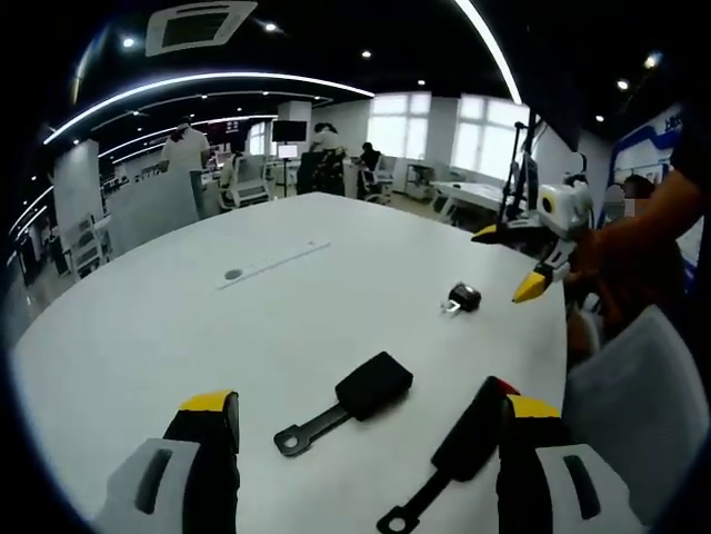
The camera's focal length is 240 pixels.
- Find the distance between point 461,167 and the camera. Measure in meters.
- That's 3.972 m.
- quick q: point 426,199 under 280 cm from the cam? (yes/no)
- no
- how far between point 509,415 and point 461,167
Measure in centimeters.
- I'd say 490.8 cm.
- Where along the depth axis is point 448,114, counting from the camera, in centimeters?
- The camera is 361.8 cm from point 448,114.
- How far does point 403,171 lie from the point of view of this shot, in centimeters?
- It's roughly 460.8 cm from the lens.
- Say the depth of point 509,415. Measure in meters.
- Its depth is about 0.076 m.
